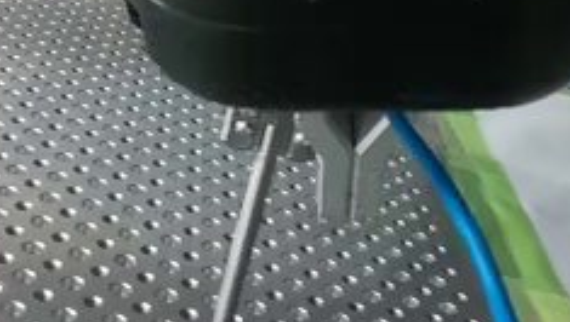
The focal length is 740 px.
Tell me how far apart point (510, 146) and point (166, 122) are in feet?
0.905

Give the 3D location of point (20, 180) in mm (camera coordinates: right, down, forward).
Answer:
(-132, 10, 371)

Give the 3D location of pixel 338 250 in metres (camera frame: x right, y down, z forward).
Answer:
(0.028, 0.047, 0.387)

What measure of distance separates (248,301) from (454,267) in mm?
127

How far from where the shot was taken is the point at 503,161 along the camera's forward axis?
0.546m

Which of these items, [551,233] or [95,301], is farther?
[551,233]

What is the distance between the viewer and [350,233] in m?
0.405

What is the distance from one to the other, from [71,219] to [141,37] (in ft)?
0.798

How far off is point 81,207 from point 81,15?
256mm

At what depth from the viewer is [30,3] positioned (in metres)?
0.568

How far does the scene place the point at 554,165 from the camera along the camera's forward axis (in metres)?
0.569

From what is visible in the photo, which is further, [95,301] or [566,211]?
[566,211]

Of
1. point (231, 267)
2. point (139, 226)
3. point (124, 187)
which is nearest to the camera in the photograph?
point (231, 267)

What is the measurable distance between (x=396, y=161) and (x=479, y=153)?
82mm

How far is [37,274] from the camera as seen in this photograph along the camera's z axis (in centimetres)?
31.7

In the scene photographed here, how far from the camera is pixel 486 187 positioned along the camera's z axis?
49.5cm

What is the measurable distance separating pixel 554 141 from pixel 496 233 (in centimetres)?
20.2

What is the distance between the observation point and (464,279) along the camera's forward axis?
15.51 inches

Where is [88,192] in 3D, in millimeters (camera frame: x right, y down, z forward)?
(-100, 16, 377)

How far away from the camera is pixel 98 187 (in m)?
0.381

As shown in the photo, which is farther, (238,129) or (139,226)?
(139,226)

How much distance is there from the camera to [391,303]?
36.0cm

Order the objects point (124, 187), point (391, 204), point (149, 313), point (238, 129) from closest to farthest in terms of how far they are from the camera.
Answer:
point (238, 129)
point (149, 313)
point (124, 187)
point (391, 204)
